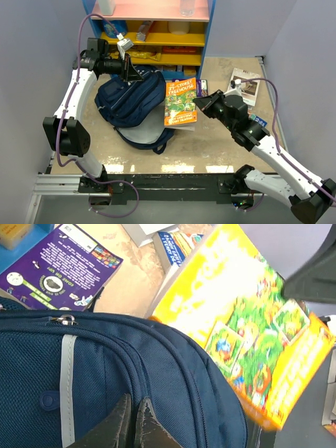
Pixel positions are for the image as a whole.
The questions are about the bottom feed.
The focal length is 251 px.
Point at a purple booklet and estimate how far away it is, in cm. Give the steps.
Location: (56, 266)
Endpoints: (30, 250), (91, 301)
Span in pixels = √((91 − 30)² + (301 − 250)²) = 80 px
Real span ≈ 13.2 cm
Depth = focal length × real span ÷ span in pixels = 251 × 13.2 ÷ 80 = 41.4 cm
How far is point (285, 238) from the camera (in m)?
0.696
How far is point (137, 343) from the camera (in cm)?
17.1
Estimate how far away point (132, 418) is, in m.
0.117
